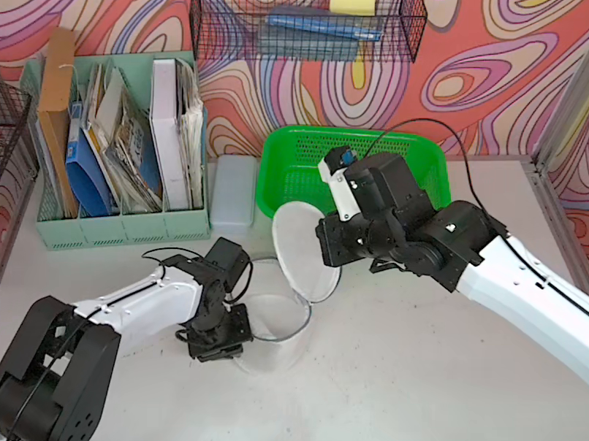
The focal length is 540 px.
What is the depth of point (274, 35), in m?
0.823
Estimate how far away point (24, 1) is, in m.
0.969
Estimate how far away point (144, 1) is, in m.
0.976
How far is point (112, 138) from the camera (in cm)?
95.3
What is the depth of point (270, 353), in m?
0.858
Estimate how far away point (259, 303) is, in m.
0.979
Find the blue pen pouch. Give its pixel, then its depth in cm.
(330, 27), 90.4 cm
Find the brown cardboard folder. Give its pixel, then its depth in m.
(56, 60), 0.908 m
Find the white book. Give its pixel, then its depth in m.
(175, 111), 0.940 m
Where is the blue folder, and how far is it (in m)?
(93, 192), 0.973 m
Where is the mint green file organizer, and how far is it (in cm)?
(139, 144), 104.5 cm
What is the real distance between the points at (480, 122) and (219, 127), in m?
0.587
